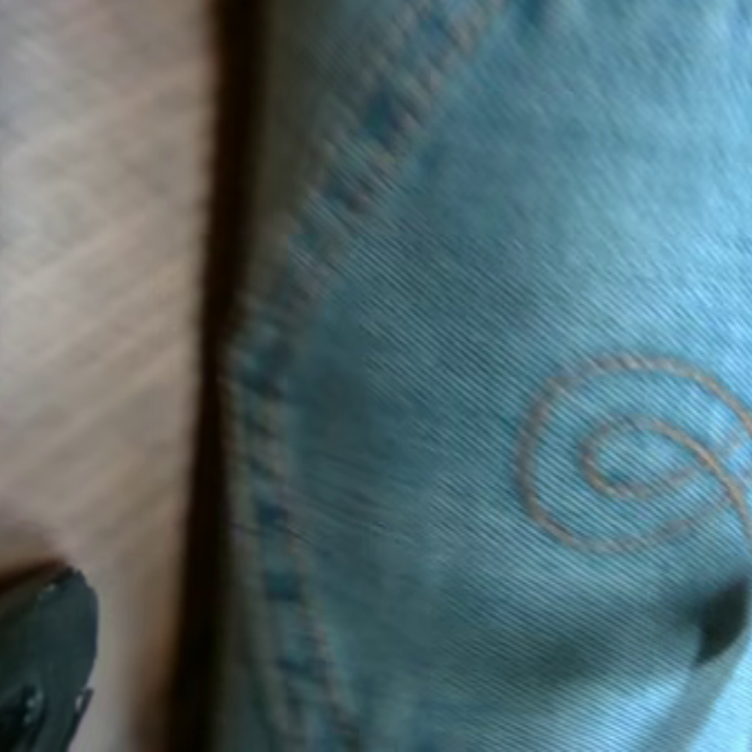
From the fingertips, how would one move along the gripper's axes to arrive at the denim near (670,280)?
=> right 2.9 centimeters / up 4.2 centimeters / forward 1.0 centimeters
